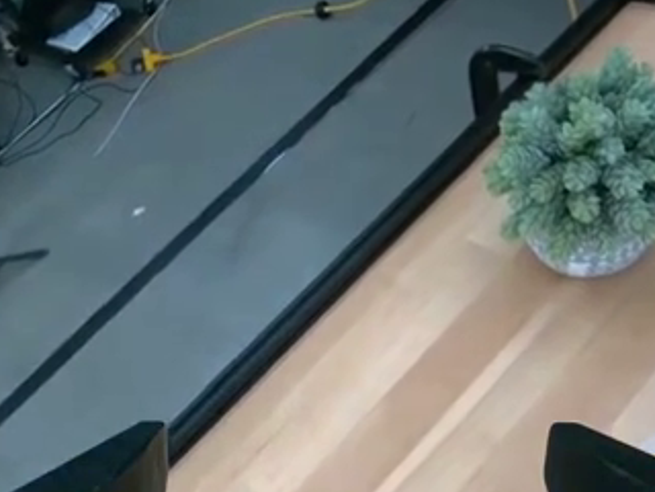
Which way should the wrist camera pan, left or right, to push the green plant out of the image soonest?
Answer: Left.
Starting at the middle of the photo, does the path to the green plant head towards or away from the left border?
Answer: Away from.
